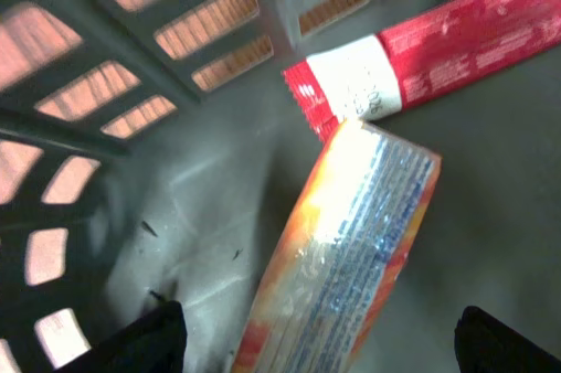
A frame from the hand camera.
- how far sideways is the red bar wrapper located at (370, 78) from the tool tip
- right: 17 mm
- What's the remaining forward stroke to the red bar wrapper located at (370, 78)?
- 60 mm
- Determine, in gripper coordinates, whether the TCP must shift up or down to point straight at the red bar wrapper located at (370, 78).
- up
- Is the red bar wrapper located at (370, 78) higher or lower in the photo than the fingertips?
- higher
